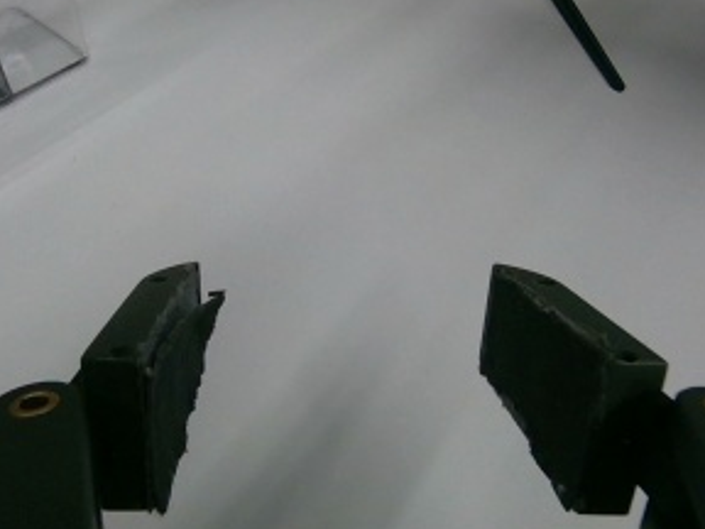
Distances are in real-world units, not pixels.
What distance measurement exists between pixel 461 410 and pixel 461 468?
0.019 meters

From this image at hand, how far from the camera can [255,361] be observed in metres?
0.174

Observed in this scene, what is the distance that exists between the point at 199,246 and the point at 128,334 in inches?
4.98

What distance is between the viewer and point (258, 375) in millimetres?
172

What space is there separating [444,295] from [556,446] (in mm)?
121

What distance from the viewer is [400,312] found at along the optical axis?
0.195 metres

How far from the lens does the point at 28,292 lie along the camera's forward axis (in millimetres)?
171

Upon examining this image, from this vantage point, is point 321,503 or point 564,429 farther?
point 321,503

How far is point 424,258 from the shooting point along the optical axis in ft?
0.692

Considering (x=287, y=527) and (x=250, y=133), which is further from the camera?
(x=250, y=133)

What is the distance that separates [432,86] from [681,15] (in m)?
0.194

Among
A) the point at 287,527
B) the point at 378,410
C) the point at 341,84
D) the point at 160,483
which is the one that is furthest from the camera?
the point at 341,84

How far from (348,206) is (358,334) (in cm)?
5.7

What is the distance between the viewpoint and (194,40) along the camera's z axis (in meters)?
0.259

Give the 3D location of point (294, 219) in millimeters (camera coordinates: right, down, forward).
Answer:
(-23, -18, 210)

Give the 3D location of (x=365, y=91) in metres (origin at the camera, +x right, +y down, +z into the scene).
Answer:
(0.006, -0.083, 0.259)

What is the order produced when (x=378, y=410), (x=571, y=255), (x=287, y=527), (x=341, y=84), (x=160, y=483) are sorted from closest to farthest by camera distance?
(x=160, y=483) → (x=287, y=527) → (x=378, y=410) → (x=571, y=255) → (x=341, y=84)

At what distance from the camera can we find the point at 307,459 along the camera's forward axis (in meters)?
0.160

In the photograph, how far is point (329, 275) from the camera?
19.8 cm

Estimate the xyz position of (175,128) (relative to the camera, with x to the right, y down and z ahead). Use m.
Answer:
(-0.077, -0.059, 0.224)

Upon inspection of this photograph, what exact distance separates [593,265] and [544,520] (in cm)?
10.5

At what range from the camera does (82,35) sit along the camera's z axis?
228mm

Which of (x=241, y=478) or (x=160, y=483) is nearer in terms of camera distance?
(x=160, y=483)
